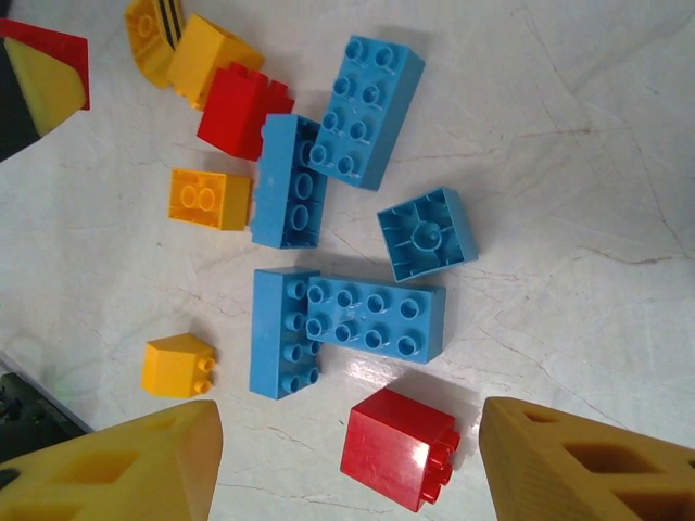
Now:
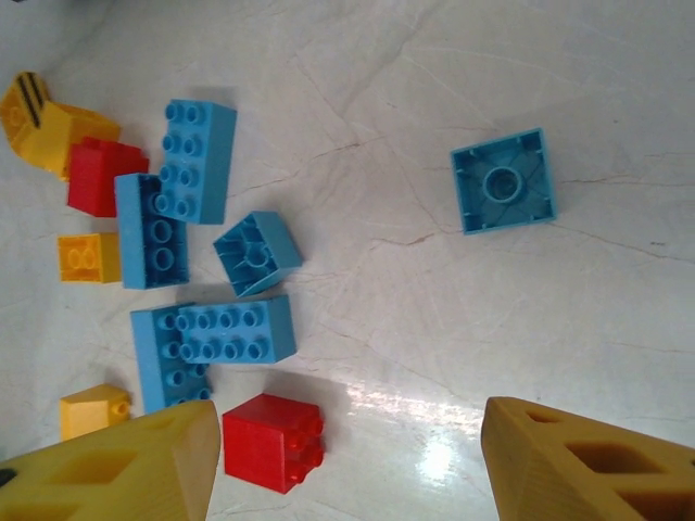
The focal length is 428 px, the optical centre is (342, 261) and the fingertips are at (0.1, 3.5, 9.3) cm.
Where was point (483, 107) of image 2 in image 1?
out of view
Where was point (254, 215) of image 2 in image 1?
[444, 192]
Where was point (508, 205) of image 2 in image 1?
out of view
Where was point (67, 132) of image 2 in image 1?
[214, 54]
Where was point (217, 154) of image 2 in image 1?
[396, 110]
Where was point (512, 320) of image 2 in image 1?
out of view
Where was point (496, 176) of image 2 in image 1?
out of view
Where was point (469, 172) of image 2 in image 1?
out of view
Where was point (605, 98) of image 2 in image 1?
out of view
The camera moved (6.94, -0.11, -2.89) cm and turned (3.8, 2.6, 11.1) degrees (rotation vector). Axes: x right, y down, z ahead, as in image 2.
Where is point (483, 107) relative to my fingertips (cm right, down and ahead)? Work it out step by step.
Match in image 1: out of view, so can't triangulate
Depth ≈ 17.1 cm
Right of the camera = (x − centre x) × depth / focal length = (483 − 342) × 17.1 / 428 = 5.6 cm
Down from the camera = (y − centre y) × depth / focal length = (107 − 261) × 17.1 / 428 = -6.2 cm
From the fingertips = (right, down, depth) − fingertips = (5.6, -6.2, 17.1) − (0.1, 3.5, 9.3) = (5.5, -9.7, 7.8) cm
Between the fingers? no
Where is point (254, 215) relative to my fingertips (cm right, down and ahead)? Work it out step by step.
Match in image 1: (444, 192)
Lens distortion: small
Without the rotation = (444, 192) rotated by (-3.8, -2.6, -11.1) degrees = (411, 205)
Shift in x = 411 − 254 = 157 px
Pixels from centre = 411 − 342 = 69 px
Depth = (focal length × move right − pixels from centre × move ahead) / shift = (428 × 6.94 − 69 × (-2.89)) / 157 = (2970.32 − (-199.41)) / 157 = 3169.73 / 157 = 20.2 cm
Right of the camera = (x − centre x) × depth / focal length = (254 − 342) × 20.2 / 428 = -4.2 cm
Down from the camera = (y − centre y) × depth / focal length = (215 − 261) × 20.2 / 428 = -2.2 cm
From the fingertips = (right, down, depth) − fingertips = (-4.2, -2.2, 20.2) − (0.1, 3.5, 9.3) = (-4.3, -5.7, 10.9) cm
Between the fingers? no
